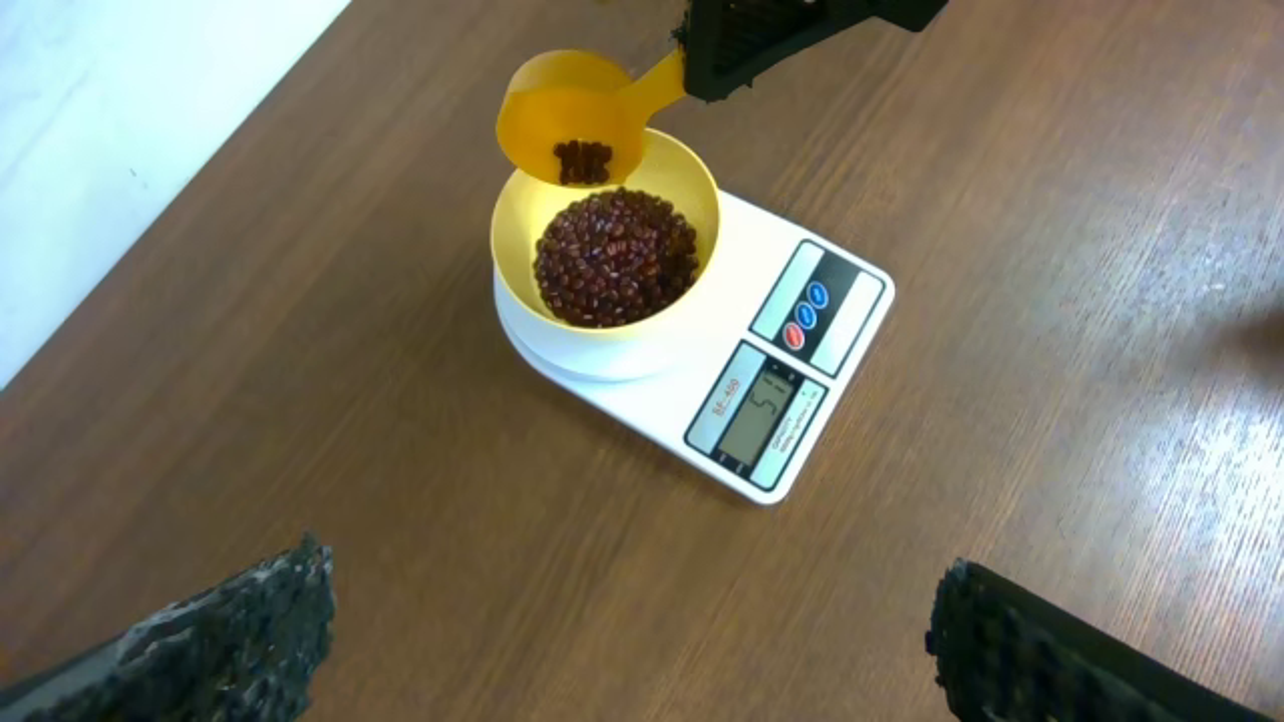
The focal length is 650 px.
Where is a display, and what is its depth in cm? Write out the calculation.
Position in the image: (765, 404)
Edges: (734, 456), (779, 378)
Size in the image = sqrt((779 - 734)^2 + (456 - 378)^2) = 90 px
Real size: about 5.1 cm
Distance = focal length * real size / size in the image = 650 * 5.1 / 90 = 36.8 cm
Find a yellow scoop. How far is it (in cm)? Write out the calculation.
Position in the image: (572, 99)
Edges: (500, 117), (649, 117)
Size in the image = 649 - 500 = 149 px
Real size: about 6.3 cm
Distance = focal length * real size / size in the image = 650 * 6.3 / 149 = 27.5 cm
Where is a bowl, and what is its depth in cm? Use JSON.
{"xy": [671, 173], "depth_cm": 35.6}
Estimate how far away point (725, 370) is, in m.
0.363
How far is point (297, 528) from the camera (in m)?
0.387
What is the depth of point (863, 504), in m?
0.354
